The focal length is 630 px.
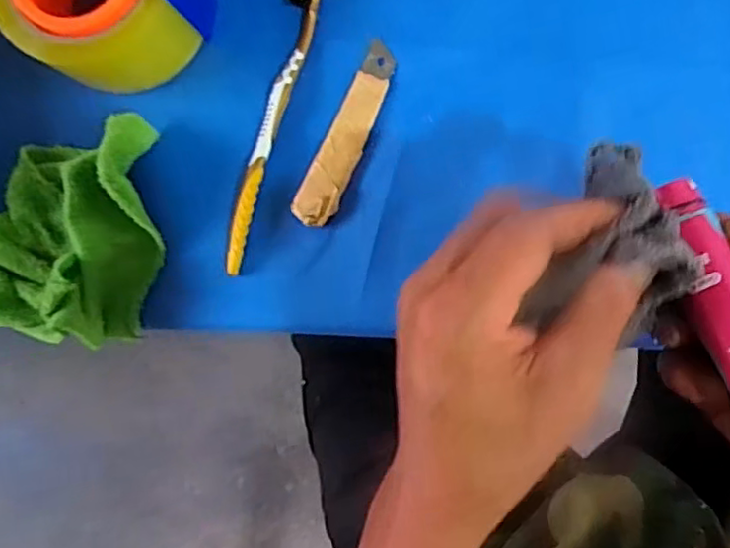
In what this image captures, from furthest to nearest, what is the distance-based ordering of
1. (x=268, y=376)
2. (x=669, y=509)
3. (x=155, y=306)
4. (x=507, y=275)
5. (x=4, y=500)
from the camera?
(x=4, y=500)
(x=268, y=376)
(x=155, y=306)
(x=669, y=509)
(x=507, y=275)

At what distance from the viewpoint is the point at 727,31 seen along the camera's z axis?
12.78 inches

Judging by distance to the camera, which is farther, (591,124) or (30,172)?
(30,172)

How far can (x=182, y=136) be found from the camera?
395mm

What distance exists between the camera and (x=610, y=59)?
341 millimetres

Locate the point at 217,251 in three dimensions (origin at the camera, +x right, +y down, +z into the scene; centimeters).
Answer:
(-8.2, -1.2, 38.1)

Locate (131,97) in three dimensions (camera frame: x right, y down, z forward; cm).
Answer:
(-13.1, -10.1, 39.4)

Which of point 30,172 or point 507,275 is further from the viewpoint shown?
point 30,172

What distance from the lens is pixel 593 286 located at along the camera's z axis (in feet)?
0.69

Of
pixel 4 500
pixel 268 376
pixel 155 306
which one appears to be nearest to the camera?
pixel 155 306

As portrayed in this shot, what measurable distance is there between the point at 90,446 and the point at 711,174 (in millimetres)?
1075

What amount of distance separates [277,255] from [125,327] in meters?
0.10

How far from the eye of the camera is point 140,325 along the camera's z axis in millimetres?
389

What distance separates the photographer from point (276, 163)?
1.227 feet

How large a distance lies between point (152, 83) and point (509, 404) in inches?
11.52

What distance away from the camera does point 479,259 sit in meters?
0.20

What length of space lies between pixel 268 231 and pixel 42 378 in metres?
0.93

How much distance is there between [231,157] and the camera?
1.278 feet

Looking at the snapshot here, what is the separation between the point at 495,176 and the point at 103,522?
39.54 inches

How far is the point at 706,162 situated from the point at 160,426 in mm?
955

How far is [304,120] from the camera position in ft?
1.24

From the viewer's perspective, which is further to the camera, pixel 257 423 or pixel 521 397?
pixel 257 423

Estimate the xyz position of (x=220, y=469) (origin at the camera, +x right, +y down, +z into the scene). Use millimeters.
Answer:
(-221, 310, 1034)
